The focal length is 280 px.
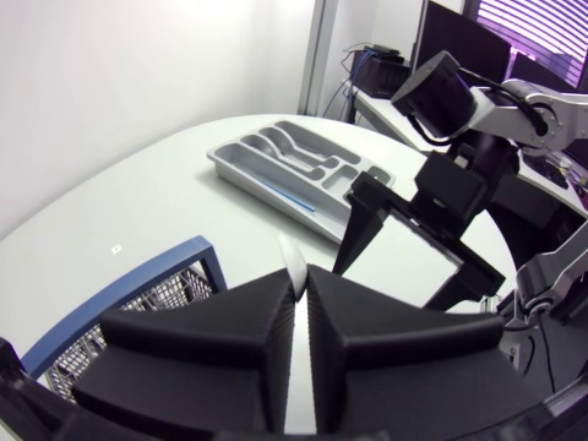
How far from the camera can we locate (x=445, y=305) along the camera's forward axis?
0.201m

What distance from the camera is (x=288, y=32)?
0.950 metres

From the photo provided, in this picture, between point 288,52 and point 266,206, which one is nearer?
point 266,206

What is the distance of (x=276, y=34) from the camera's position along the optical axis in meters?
0.899

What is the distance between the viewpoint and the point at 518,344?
31.5 centimetres

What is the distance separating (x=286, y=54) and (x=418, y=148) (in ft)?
2.189

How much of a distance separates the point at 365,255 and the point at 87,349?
1.487 ft

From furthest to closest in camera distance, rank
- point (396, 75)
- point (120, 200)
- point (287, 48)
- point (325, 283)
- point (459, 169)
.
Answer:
point (396, 75), point (287, 48), point (120, 200), point (459, 169), point (325, 283)

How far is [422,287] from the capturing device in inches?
17.82

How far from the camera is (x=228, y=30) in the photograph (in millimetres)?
706

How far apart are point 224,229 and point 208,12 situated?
0.631 metres

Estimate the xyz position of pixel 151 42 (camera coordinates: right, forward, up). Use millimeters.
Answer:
(-365, 523, 438)

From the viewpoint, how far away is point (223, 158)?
2.029ft

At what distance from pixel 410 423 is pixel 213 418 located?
0.088 feet

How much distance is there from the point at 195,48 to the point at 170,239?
0.562 m

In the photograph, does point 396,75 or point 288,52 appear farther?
point 396,75

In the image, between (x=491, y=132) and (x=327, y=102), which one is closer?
(x=491, y=132)

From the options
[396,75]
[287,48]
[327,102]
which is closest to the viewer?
[287,48]

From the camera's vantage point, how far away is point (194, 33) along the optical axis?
0.617 metres

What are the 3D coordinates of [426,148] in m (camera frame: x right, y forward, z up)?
(0.478, 0.893, 0.252)

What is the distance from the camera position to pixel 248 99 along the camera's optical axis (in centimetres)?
98.0

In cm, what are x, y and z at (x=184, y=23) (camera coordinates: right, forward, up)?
(-30.4, 56.8, 52.3)

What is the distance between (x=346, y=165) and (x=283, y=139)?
0.608 feet
